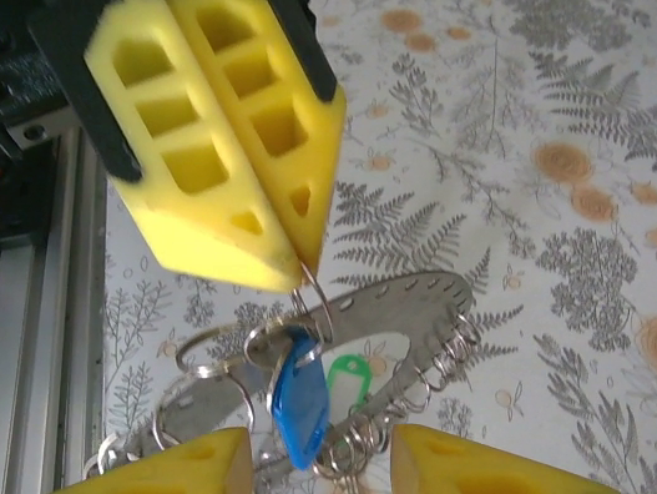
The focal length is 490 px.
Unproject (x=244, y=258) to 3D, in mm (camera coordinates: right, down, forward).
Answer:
(-16, 2, 94)

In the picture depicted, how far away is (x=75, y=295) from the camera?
295 millimetres

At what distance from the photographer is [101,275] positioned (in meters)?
0.303

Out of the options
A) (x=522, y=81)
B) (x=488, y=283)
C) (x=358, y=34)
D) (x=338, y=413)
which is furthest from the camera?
(x=358, y=34)

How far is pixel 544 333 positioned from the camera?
0.891 ft

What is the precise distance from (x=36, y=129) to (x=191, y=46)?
0.069 m

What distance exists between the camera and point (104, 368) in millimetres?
262

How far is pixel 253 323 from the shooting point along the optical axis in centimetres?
27.7

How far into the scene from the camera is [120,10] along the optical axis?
0.308 feet

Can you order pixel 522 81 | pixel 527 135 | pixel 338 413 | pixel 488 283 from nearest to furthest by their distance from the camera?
pixel 338 413, pixel 488 283, pixel 527 135, pixel 522 81

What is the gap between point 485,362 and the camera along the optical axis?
26.2 centimetres

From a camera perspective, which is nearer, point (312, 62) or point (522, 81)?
point (312, 62)

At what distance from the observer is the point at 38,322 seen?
28.0 centimetres

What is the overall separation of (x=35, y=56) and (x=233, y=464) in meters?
0.103

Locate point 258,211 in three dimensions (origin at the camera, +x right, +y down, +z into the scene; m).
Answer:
(-0.013, -0.007, 0.094)

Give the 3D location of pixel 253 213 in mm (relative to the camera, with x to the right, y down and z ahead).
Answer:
(-14, -6, 94)

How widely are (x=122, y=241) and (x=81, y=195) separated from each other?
6.4 cm

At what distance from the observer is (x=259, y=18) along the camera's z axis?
0.101 meters

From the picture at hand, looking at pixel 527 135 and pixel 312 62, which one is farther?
pixel 527 135

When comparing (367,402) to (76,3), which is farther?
(367,402)

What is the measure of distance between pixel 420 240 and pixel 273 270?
0.228 metres

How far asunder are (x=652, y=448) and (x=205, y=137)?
0.258 meters
